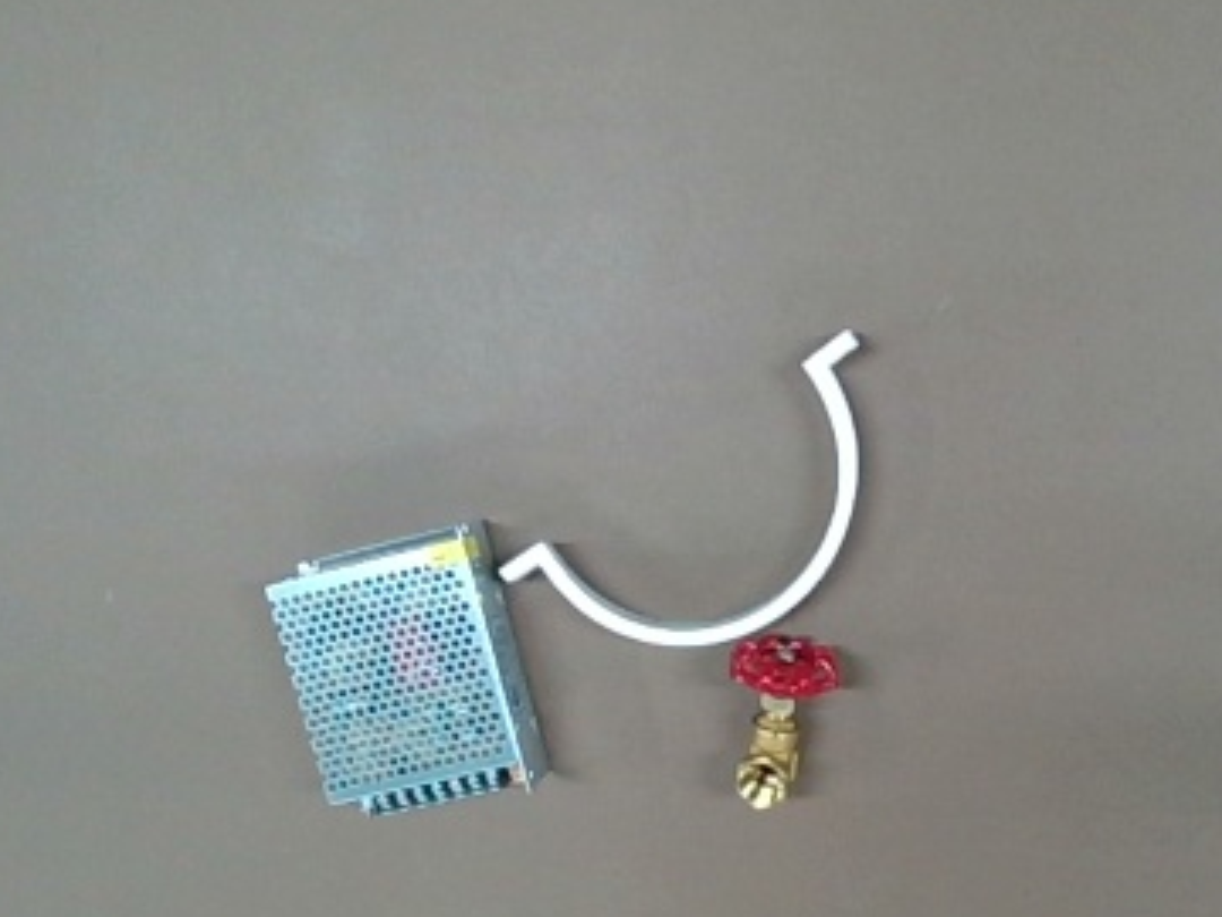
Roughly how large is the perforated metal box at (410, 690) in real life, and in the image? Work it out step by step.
True size ≈ 12.5 cm
Edge pixels: (374, 549), (439, 802)
Size in the image = √((439 − 374)² + (802 − 549)²) = 261 px
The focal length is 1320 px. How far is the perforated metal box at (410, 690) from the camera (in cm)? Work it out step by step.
Depth = focal length × true size ÷ size in the image = 1320 × 12.5 ÷ 261 = 63.2 cm
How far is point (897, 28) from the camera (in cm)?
59.3
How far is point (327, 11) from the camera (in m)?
0.612
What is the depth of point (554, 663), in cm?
64.6
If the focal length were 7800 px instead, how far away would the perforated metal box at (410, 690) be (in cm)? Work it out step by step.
Depth = focal length × true size ÷ size in the image = 7800 × 12.5 ÷ 261 = 373.6 cm
